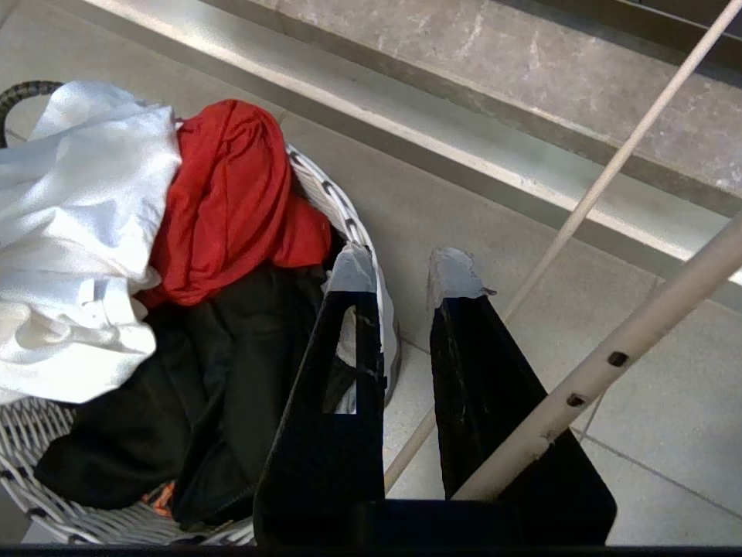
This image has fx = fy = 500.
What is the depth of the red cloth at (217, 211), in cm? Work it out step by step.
Physical size ≈ 12.8 cm
Edge pixels: (188, 120), (239, 278)
Size in pixels = √((239 - 188)² + (278 - 120)²) = 166 px
Depth = focal length × physical size / size in pixels = 500 × 12.8 / 166 = 38.6 cm
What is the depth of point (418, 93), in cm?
56.3
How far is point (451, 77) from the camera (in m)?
0.47
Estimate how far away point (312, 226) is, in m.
0.45
